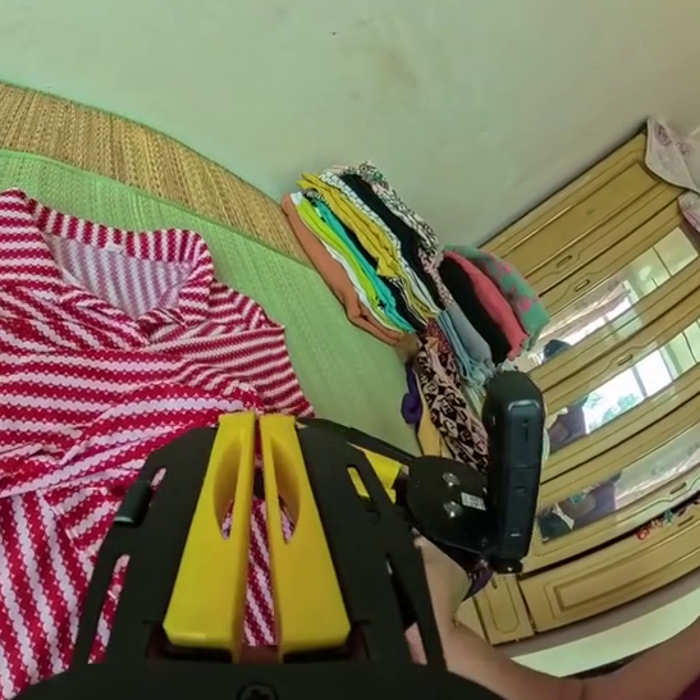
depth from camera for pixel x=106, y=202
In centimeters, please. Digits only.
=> 36.1
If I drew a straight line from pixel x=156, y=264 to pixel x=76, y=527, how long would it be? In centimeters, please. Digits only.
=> 29.9
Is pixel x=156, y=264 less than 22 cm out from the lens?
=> No.
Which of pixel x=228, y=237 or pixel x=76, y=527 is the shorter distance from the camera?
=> pixel x=76, y=527
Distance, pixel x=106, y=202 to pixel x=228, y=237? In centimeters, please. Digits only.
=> 21.9
